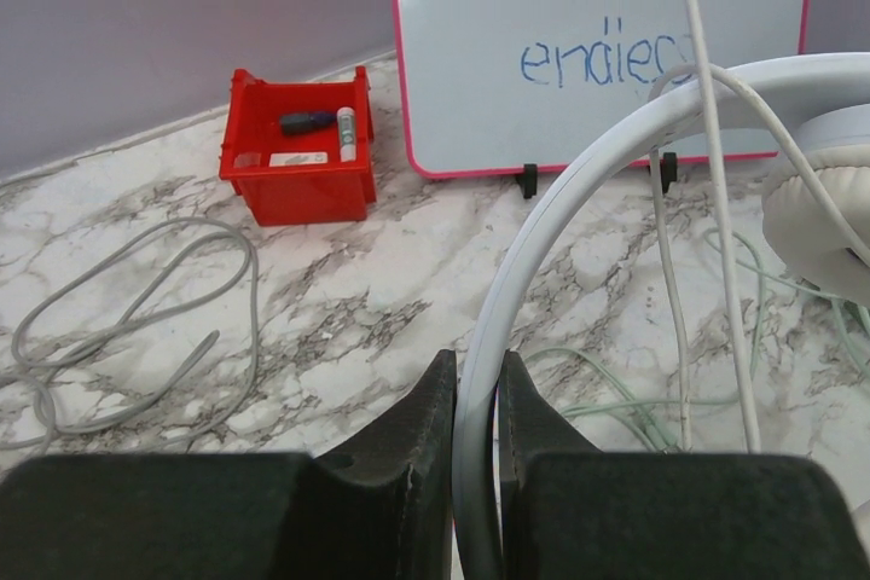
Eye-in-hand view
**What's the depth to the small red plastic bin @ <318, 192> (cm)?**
46.6 centimetres

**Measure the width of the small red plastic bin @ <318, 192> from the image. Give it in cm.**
12.2 centimetres

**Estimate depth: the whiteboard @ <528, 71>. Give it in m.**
0.506 metres

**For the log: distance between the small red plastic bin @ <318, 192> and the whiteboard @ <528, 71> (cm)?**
23.1 centimetres

